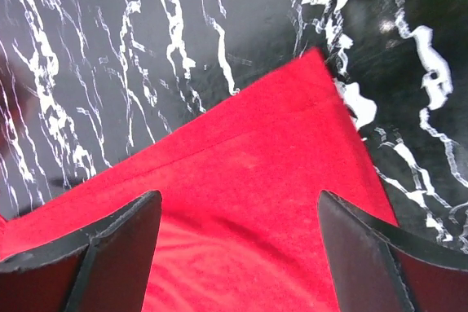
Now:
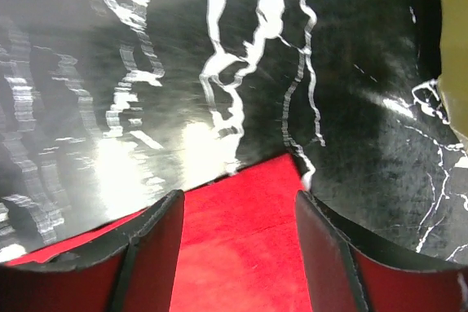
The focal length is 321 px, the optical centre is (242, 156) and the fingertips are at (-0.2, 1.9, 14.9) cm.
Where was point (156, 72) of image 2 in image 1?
[138, 3]
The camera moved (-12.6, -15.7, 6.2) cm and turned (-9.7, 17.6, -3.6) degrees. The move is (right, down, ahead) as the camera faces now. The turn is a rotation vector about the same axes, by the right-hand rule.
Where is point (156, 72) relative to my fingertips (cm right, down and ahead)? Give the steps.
Same point in image 1: (138, 3)
Lens distortion: small
With the camera's turn undone = (138, 3) rotated by (9.7, -17.6, 3.6) degrees = (6, -119)
Shift in y = -119 - 72 = -191 px
Pixels from centre = -119 - 156 = -275 px
Depth = (focal length * move down - pixels from centre * move ahead) / shift = (321 * (-15.7) - (-275) * 6.2) / (-191) = (-5039.7 - (-1705)) / (-191) = -3334.7 / (-191) = 17.5 cm
Right of the camera = (x - centre x) * depth / focal length = (156 - 242) * 17.5 / 321 = -4.7 cm
Down from the camera = (y - centre y) * depth / focal length = (72 - 156) * 17.5 / 321 = -4.6 cm
Offset = (right, down, depth) - fingertips = (-4.7, -4.6, 17.5) - (-0.2, 1.9, 14.9) = (-4.5, -6.5, 2.6) cm
If I closed now, would that point be between the fingertips? no
